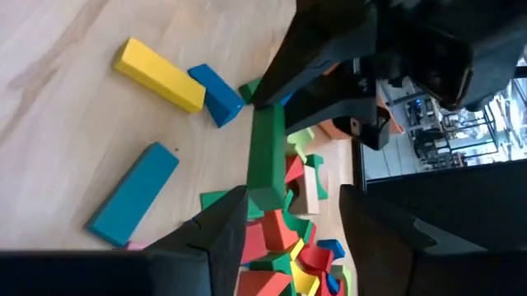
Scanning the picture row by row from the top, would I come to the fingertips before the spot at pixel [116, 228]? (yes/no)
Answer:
Yes.
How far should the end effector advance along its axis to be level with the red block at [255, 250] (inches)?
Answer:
About 3.4 in along the axis.
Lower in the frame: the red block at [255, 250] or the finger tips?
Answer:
In the frame, the red block at [255, 250] appears lower than the finger tips.
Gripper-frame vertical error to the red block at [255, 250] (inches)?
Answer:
In the gripper frame, the vertical correction needed to align with the red block at [255, 250] is 4.1 in down.
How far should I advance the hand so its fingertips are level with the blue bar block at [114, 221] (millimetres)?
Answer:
That'd be 42 mm.
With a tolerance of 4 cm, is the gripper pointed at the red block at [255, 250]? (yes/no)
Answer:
No.
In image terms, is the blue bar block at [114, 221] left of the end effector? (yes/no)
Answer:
Yes.
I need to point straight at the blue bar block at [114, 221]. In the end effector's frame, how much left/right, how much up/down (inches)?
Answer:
You'd move 4.1 in to the left and 1.7 in down.
